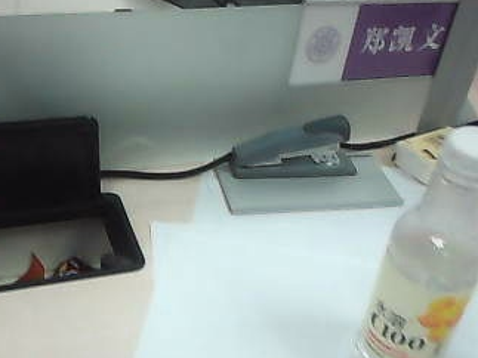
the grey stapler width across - 0.050 meters.
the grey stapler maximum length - 0.111 meters.
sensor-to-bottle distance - 0.429 meters.
